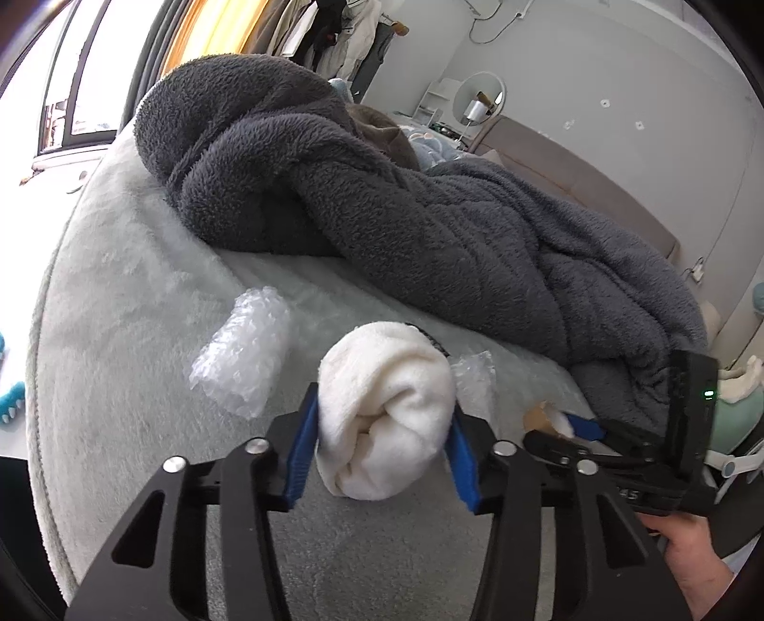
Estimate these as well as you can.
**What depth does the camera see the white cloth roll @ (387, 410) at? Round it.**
Around 9 centimetres

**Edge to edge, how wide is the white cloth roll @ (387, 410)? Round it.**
Around 5 centimetres

